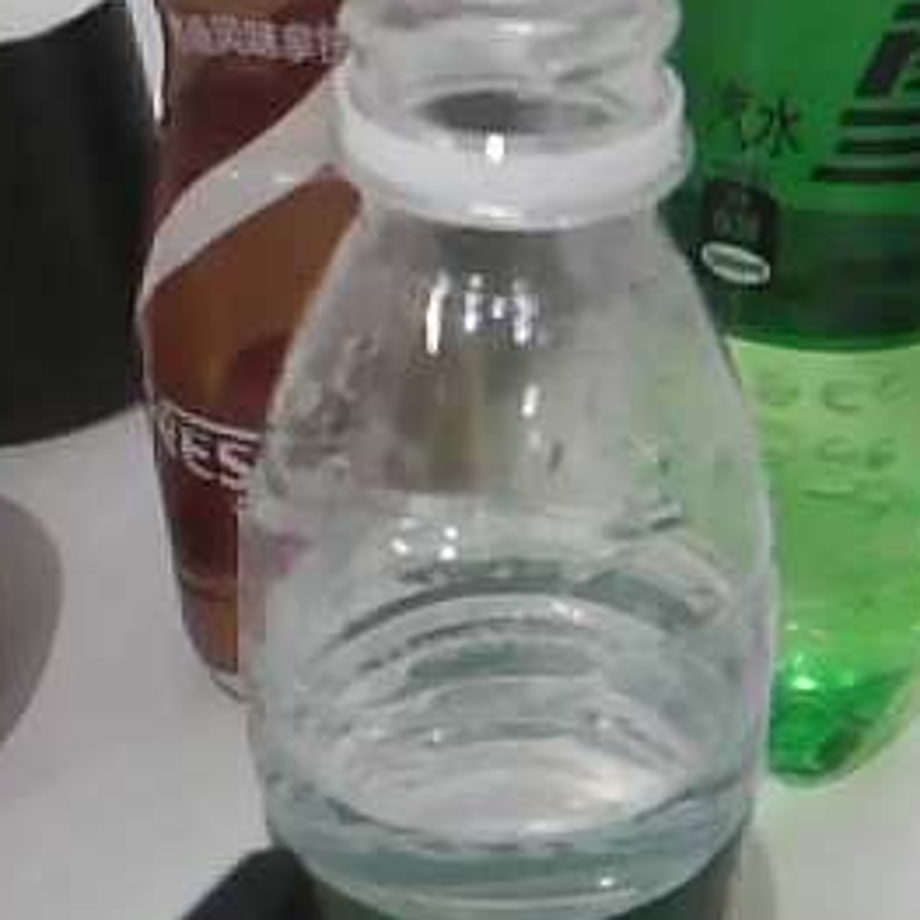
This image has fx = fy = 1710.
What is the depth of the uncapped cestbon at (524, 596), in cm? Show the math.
Real size ≈ 5.2 cm
Edges: (243, 596), (774, 596)
Size in the image = 774 - 243 = 531 px
Distance from the camera = focal length · real size / size in the image = 1710 · 5.2 / 531 = 16.7 cm
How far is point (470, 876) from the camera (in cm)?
15.9
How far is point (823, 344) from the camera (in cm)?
25.0
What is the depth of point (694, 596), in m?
0.165
